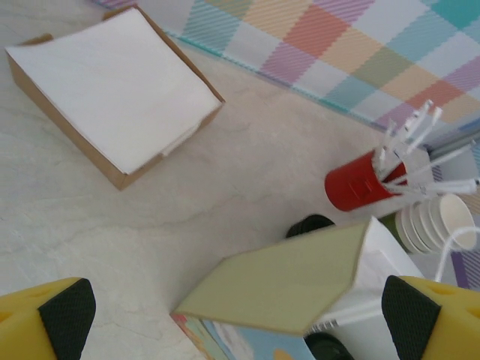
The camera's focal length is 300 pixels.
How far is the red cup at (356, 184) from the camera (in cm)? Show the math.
Actual size ≈ 8.2 cm
Edge pixels: (346, 164), (366, 204)
Apparent size = √((366 - 346)² + (204 - 164)²) = 45 px
Depth = focal length × actual size / apparent size = 300 × 8.2 / 45 = 54.7 cm
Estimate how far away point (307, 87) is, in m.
0.67
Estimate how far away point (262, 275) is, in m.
0.28
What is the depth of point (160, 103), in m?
0.42
